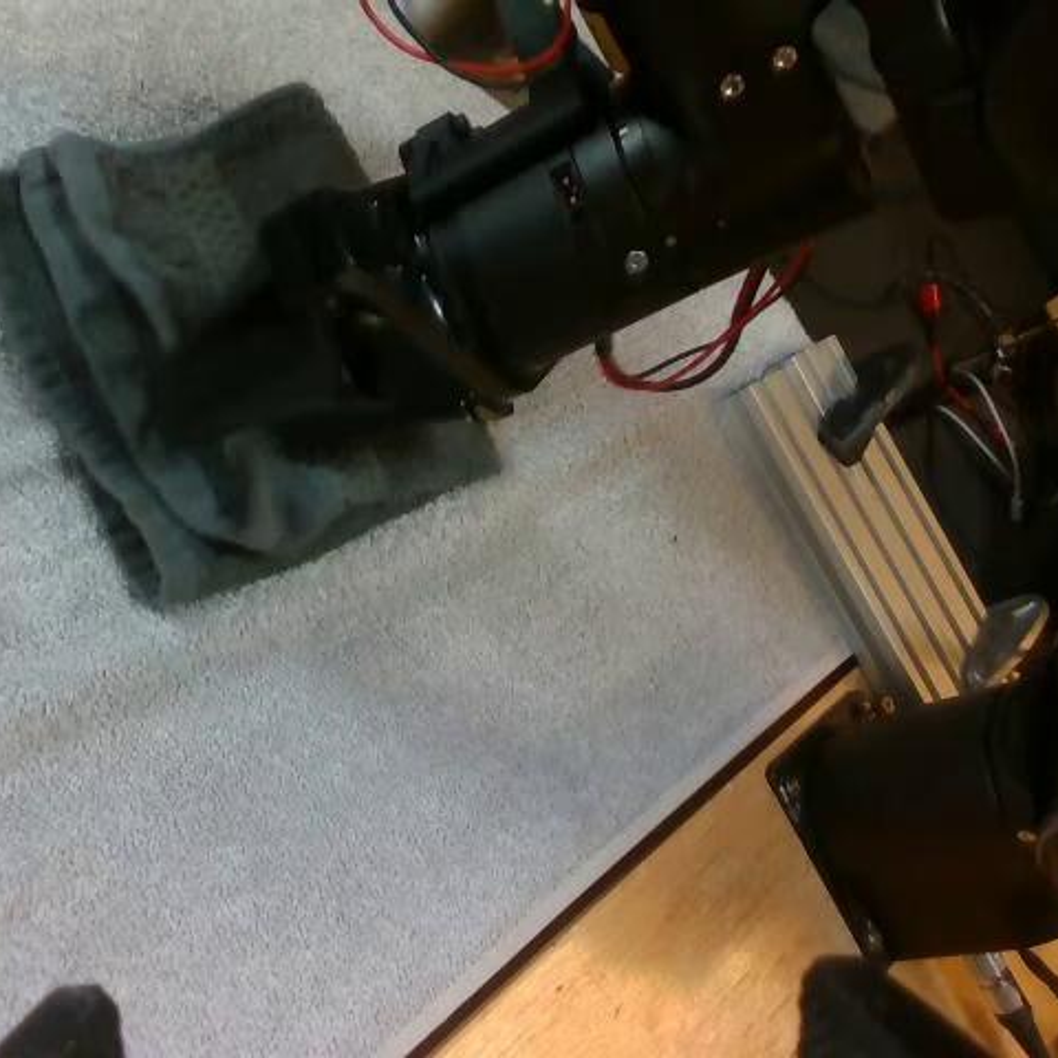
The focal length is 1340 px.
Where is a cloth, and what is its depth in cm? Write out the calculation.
Pixel: (120, 263)
Opposite edges: (132, 146), (324, 550)
Size in pixels = sqrt((324 - 132)^2 + (550 - 146)^2) = 447 px
True size ≈ 14.3 cm
Depth = focal length * true size / size in pixels = 1340 * 14.3 / 447 = 42.9 cm
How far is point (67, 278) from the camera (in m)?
0.406
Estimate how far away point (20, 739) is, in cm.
36.4
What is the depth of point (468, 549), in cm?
47.3
